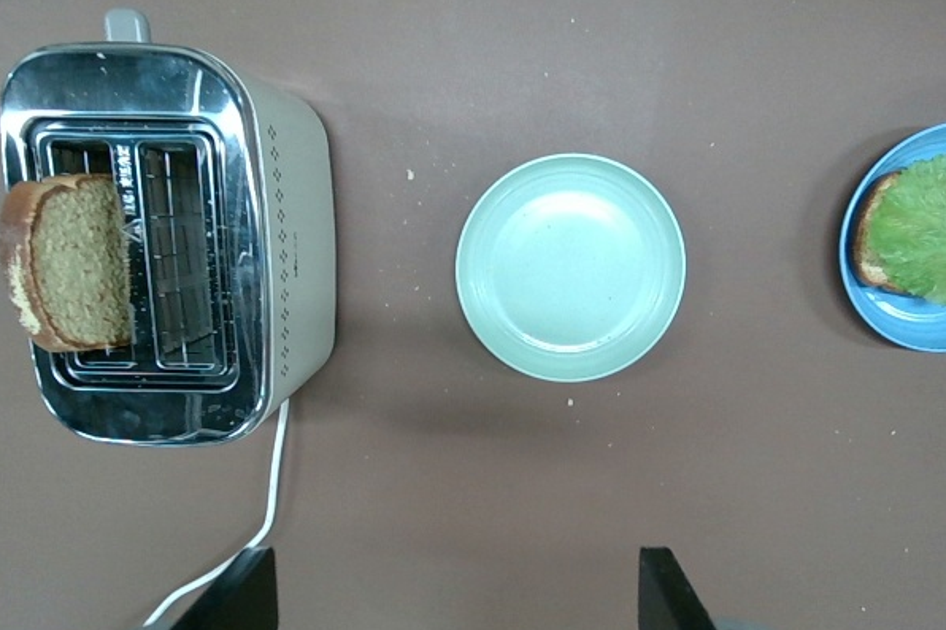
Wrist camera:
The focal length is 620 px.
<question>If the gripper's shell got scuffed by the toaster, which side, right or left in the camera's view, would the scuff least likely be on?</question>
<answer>Right.</answer>
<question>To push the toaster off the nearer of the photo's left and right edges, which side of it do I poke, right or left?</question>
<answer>Right.</answer>
